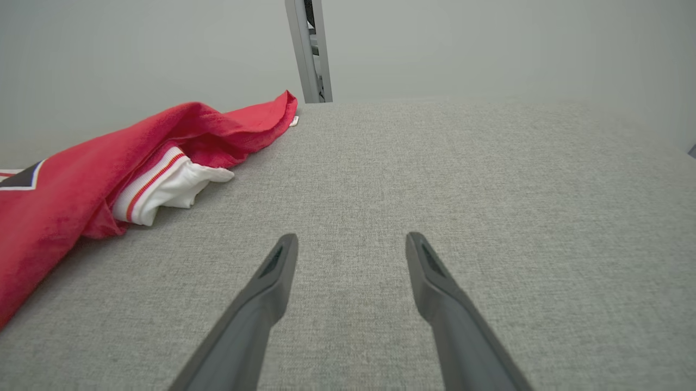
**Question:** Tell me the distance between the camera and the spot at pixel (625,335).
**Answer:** ~11.8cm

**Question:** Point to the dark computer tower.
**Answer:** not visible

